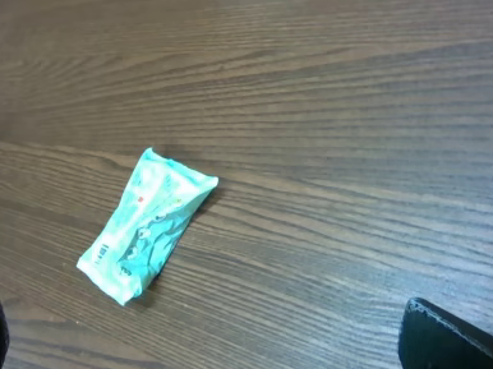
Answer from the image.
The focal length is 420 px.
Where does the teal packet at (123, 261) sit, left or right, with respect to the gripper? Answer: Left
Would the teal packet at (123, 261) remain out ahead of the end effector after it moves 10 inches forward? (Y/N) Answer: N
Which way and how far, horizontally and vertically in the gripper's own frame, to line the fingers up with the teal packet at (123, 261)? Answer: 2.5 inches to the left, 5.2 inches down
